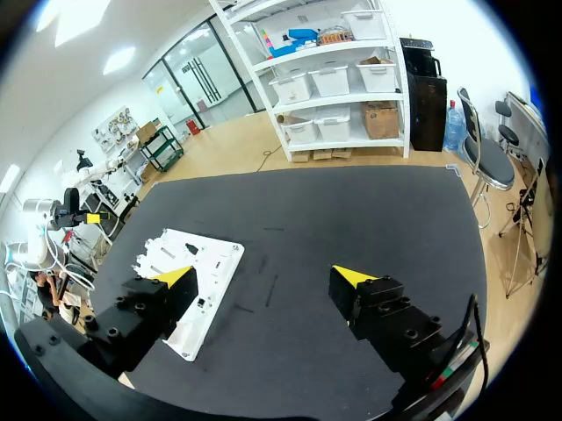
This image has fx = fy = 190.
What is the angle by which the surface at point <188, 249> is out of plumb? 82 deg
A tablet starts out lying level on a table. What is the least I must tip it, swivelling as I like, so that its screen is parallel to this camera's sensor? 45 deg
